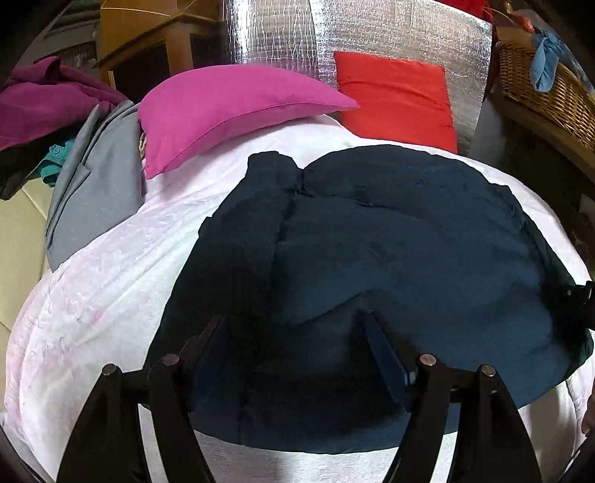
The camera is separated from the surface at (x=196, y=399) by 2.5 in.
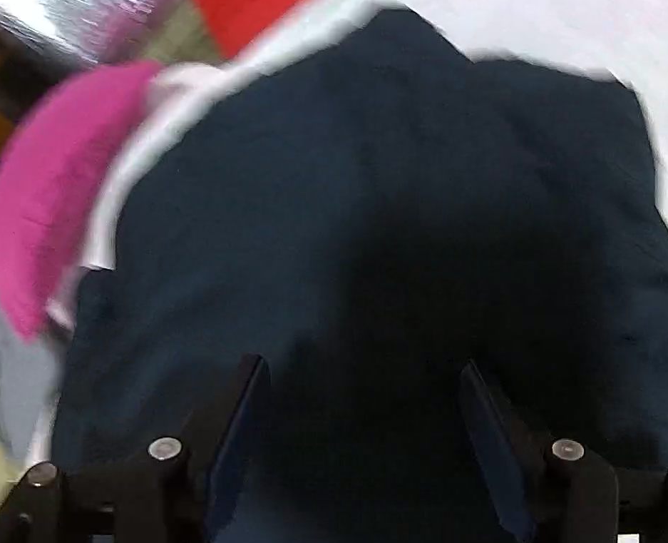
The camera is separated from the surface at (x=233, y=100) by 11.4 in.
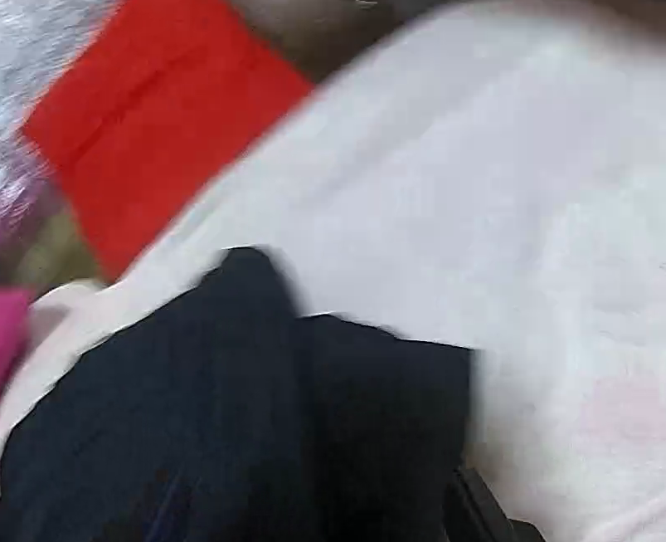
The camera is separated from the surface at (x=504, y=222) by 10.9 in.
